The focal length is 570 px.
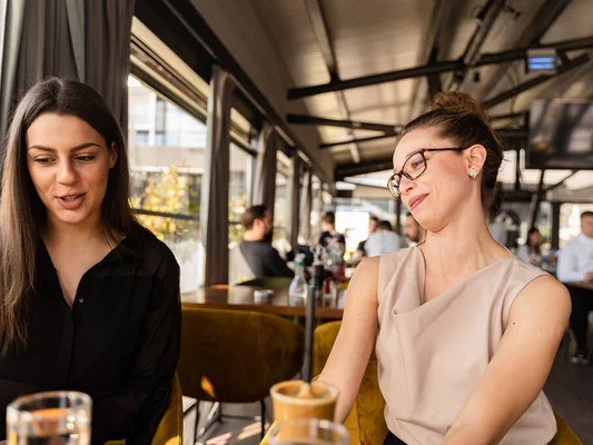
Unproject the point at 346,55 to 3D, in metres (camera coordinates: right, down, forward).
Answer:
(0.66, -2.19, 7.51)

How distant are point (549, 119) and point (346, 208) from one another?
11349mm

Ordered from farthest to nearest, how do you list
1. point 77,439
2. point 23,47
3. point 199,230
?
1. point 199,230
2. point 23,47
3. point 77,439

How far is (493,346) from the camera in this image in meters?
1.32

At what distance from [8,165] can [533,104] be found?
7674 millimetres

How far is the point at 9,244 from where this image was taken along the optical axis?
4.80ft

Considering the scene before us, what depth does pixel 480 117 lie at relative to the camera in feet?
5.09

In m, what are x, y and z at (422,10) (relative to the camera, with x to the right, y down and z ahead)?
(1.43, -2.41, 6.51)

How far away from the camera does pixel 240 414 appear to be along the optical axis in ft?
12.8

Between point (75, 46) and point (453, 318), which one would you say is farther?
point (75, 46)

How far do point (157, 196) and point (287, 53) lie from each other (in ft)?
11.7

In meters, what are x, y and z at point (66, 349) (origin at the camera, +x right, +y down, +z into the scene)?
(-0.59, 0.33, 1.48)

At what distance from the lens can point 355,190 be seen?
61.8ft

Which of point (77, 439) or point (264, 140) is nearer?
point (77, 439)

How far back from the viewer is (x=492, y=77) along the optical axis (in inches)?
415

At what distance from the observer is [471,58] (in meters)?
7.48

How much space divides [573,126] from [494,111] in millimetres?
6096

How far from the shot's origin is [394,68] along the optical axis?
880 cm

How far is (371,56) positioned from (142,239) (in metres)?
6.71

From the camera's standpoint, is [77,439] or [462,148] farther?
[462,148]

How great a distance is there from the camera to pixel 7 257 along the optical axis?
146 centimetres

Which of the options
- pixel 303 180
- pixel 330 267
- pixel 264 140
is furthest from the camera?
pixel 303 180

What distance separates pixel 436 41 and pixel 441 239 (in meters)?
6.52
